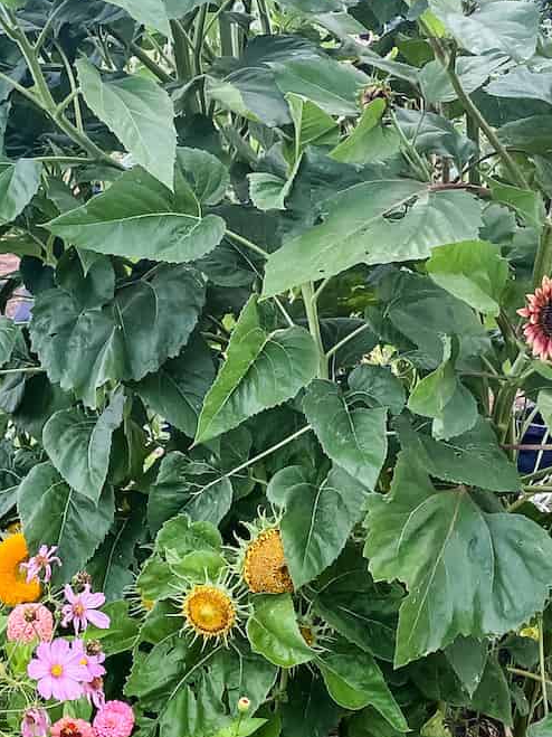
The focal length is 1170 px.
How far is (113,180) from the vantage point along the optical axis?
1.05m

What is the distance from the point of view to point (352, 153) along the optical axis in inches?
37.3

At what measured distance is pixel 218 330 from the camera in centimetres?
128

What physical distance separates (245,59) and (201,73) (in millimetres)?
57

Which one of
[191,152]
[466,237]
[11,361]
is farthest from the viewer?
[11,361]

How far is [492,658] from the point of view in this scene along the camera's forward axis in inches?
47.0

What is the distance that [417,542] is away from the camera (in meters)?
1.01

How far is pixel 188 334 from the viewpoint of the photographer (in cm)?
111

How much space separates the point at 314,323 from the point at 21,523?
38cm

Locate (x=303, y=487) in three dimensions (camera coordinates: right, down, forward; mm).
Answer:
(23, 102, 1045)

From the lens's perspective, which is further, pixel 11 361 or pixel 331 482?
pixel 11 361

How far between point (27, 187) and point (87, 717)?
17.9 inches

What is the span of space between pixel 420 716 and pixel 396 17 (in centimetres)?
73

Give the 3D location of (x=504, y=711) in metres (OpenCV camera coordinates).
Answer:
(0.22, 0.32, 1.17)

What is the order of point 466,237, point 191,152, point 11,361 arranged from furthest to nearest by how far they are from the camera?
point 11,361 > point 191,152 > point 466,237

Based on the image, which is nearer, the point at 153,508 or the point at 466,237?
the point at 466,237

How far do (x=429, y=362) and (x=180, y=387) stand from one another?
0.24 m

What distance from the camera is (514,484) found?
3.39ft

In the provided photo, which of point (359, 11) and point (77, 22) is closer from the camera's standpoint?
point (77, 22)

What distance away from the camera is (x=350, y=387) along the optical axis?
1.09 metres

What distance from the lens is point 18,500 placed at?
47.2 inches

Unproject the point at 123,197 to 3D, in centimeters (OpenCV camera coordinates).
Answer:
(-14, -15, 103)

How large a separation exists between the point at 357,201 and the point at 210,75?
309mm
